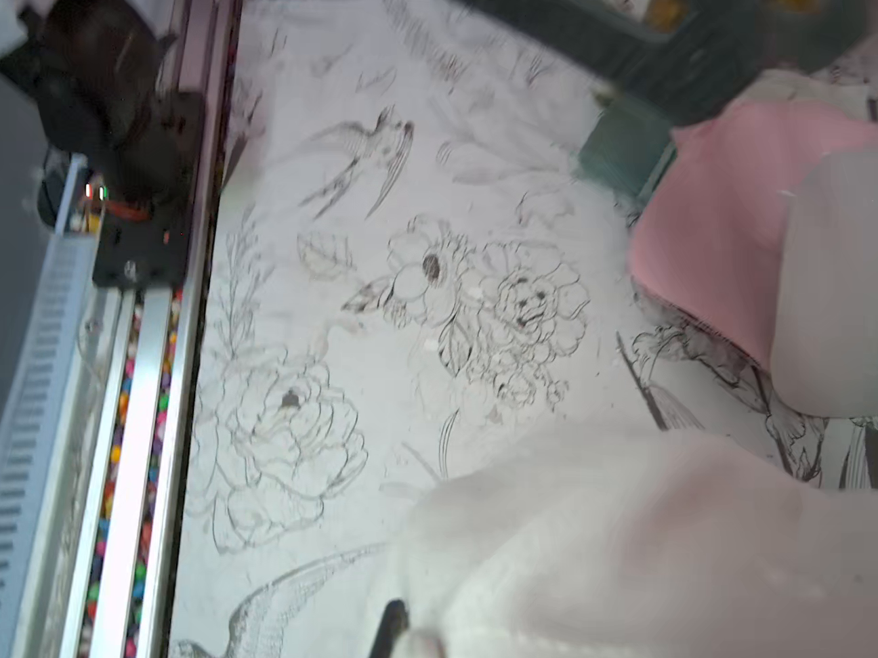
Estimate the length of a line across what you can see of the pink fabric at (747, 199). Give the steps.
True size ≈ 17.5 cm
Endpoints: (686, 310), (803, 100)
Apparent size = √((803 − 686)² + (310 − 100)²) = 240 px
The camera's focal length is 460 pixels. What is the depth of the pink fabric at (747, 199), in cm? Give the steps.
Distance = focal length × true size / apparent size = 460 × 17.5 / 240 = 33.5 cm
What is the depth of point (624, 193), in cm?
41.0
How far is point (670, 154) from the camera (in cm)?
40.0
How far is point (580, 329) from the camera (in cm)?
36.7
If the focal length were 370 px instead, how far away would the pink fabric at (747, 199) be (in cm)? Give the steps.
Distance = focal length × true size / apparent size = 370 × 17.5 / 240 = 27.0 cm
